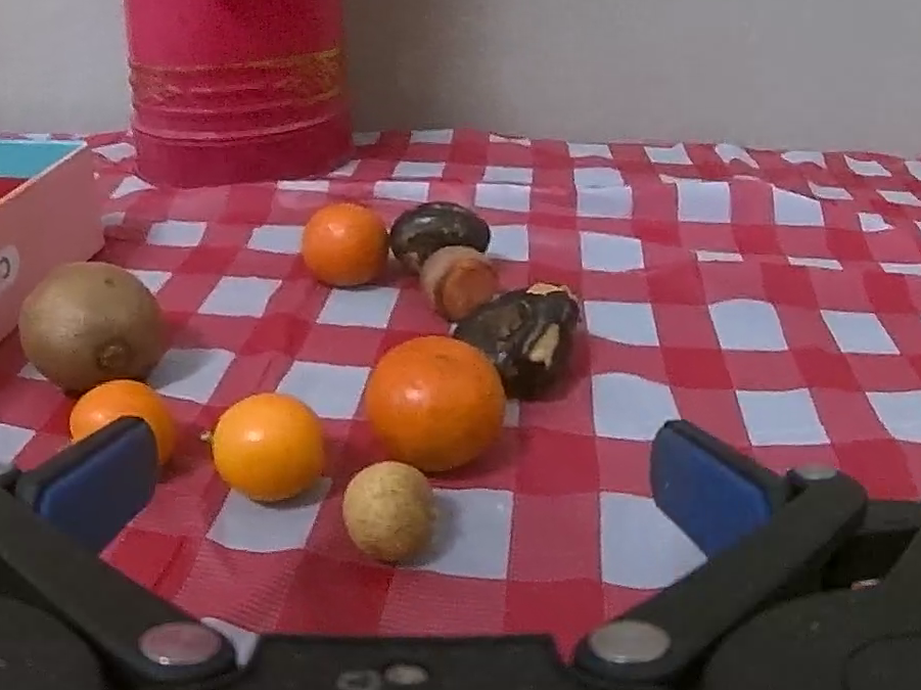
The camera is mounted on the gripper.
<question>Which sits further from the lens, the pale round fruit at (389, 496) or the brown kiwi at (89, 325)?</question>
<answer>brown kiwi</answer>
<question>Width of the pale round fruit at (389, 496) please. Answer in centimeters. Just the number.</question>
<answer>2.5</answer>
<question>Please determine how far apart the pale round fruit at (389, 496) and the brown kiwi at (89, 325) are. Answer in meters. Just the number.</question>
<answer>0.130</answer>
